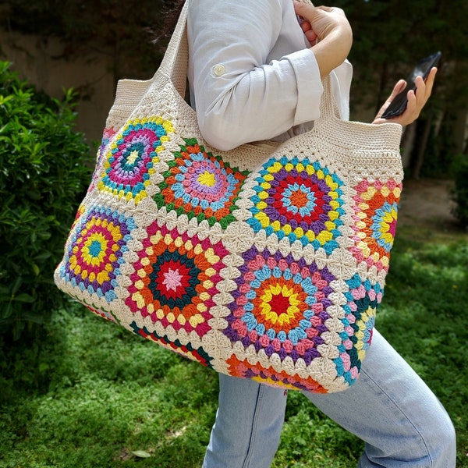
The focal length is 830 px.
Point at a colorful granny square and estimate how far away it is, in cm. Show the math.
Location: (279, 305)
Edge pixels: (251, 249), (309, 363)
Span in the image = √((309 - 251)² + (363 - 249)²) = 128 px
True span ≈ 16.1 cm
Distance from the camera = focal length · true span / span in the image = 830 · 16.1 / 128 = 104.4 cm
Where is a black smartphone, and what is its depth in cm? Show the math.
Location: (411, 85)
Edge pixels: (386, 118), (438, 51)
Span in the image = √((438 - 386)² + (118 - 51)²) = 85 px
True span ≈ 12.8 cm
Distance from the camera = focal length · true span / span in the image = 830 · 12.8 / 85 = 125.0 cm
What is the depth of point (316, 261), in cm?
106.2
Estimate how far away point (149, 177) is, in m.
1.106
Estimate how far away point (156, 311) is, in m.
1.090
